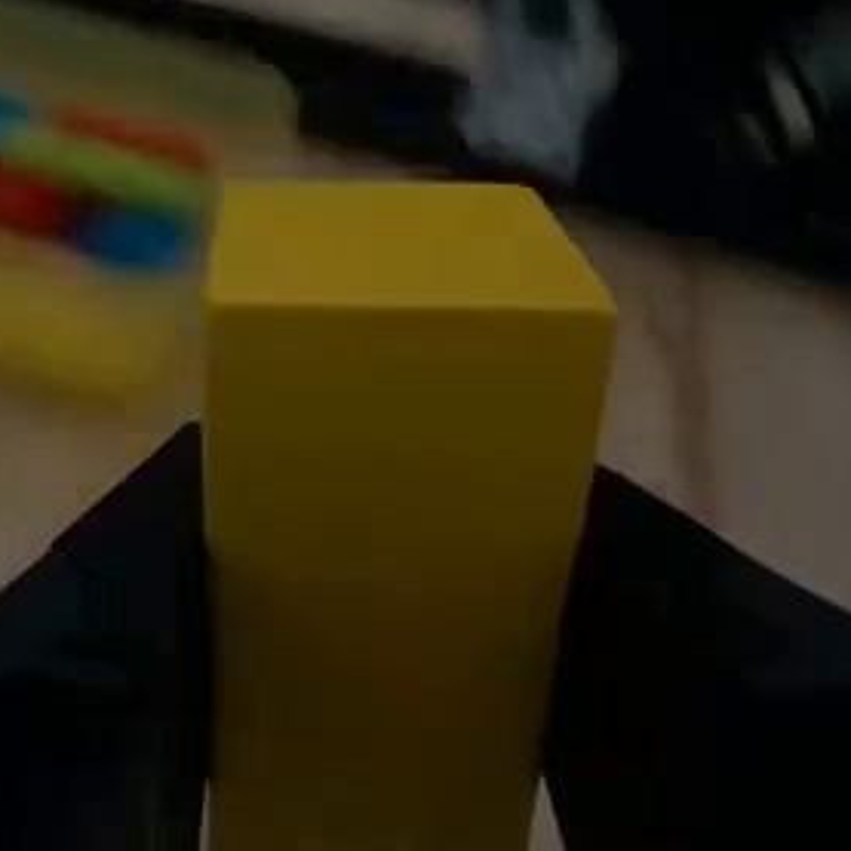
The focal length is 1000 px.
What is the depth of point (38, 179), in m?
0.327
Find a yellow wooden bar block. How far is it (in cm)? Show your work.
Pixel: (407, 296)
Opposite edges: (207, 517), (582, 517)
Size in pixels = 582 − 207 = 375 px
True size ≈ 3.0 cm
Distance from the camera = focal length × true size / size in pixels = 1000 × 3.0 / 375 = 8.0 cm
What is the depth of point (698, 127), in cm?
42.0
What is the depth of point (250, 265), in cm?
7.8
